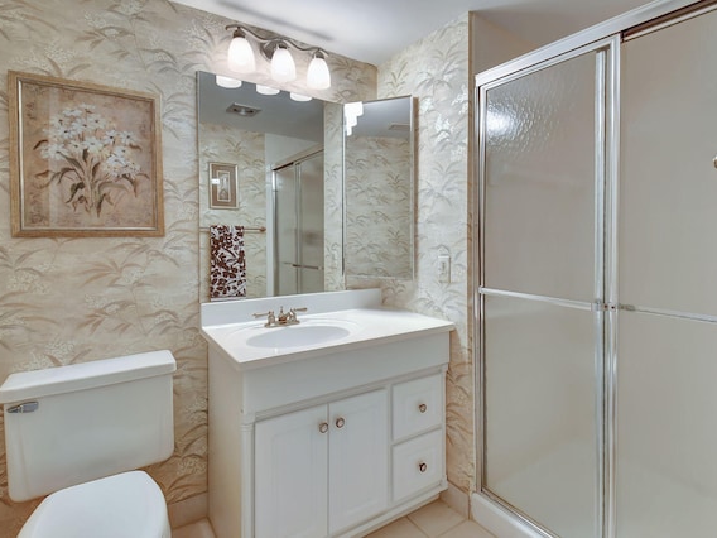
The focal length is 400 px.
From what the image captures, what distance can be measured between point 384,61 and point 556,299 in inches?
61.5

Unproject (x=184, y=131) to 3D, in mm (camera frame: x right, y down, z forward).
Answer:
(-735, -581, 1728)

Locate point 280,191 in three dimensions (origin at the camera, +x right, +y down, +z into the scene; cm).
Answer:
(-38, -38, 197)

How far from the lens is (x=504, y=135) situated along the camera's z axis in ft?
5.50

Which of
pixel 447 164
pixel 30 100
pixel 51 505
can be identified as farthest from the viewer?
pixel 447 164

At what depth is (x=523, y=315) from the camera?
5.38 ft

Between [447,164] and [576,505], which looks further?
[447,164]

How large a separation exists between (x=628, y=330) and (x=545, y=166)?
0.66 metres

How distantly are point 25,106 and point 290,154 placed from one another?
101 cm

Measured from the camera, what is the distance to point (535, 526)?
1.60m

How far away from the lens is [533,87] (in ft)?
5.12

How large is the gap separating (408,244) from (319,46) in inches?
43.1

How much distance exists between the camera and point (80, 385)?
1372mm

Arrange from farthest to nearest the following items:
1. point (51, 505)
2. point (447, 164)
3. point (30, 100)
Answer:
point (447, 164)
point (30, 100)
point (51, 505)

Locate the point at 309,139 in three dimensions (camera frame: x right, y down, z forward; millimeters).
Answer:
(-247, -662, 2068)

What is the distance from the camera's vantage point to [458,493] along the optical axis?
6.14 feet

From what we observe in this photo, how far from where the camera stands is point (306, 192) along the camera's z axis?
6.77 feet

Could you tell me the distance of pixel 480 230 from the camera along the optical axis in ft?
5.86

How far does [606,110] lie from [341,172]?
1.24 metres

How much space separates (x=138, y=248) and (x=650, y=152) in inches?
72.8

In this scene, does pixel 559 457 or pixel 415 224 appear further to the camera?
pixel 415 224

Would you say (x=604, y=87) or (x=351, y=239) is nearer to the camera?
(x=604, y=87)

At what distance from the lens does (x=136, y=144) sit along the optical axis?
5.34 ft
